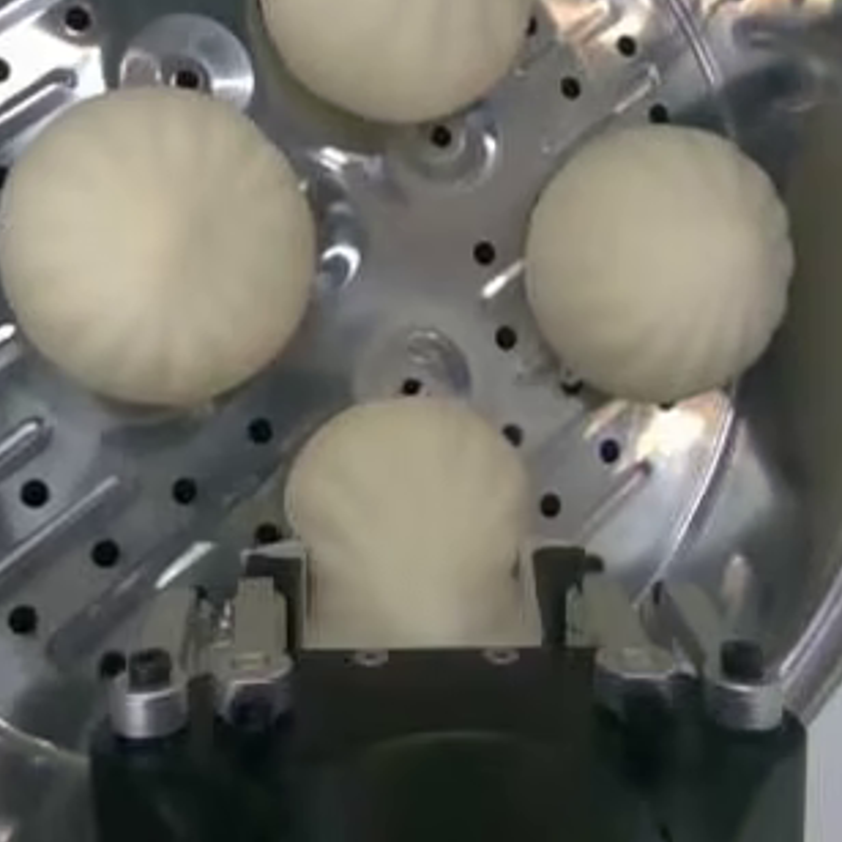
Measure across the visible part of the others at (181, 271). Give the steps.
True size ~ 7.5 cm
Endpoints: (42, 132), (270, 360)
Apparent size = sqrt((270 - 42)**2 + (360 - 132)**2) = 322 px
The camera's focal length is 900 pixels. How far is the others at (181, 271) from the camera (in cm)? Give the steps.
Depth = focal length * true size / apparent size = 900 * 7.5 / 322 = 21.0 cm
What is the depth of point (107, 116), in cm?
20.6
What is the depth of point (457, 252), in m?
0.25
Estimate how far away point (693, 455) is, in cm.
25.5
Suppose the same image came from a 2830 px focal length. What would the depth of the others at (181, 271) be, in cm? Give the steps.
Depth = focal length * true size / apparent size = 2830 * 7.5 / 322 = 65.9 cm
